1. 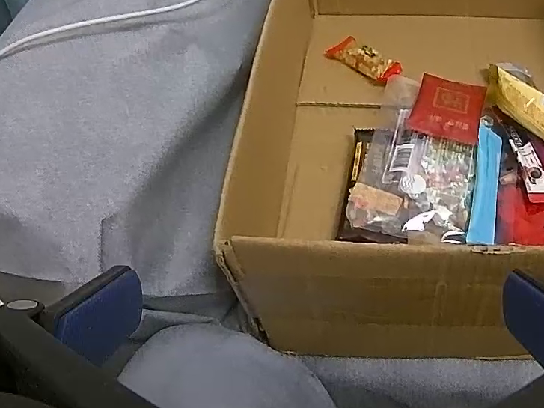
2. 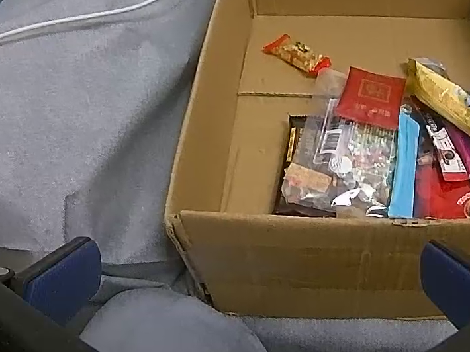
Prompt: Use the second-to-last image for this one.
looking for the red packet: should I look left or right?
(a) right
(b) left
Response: (a) right

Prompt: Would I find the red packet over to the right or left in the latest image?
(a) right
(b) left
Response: (a) right

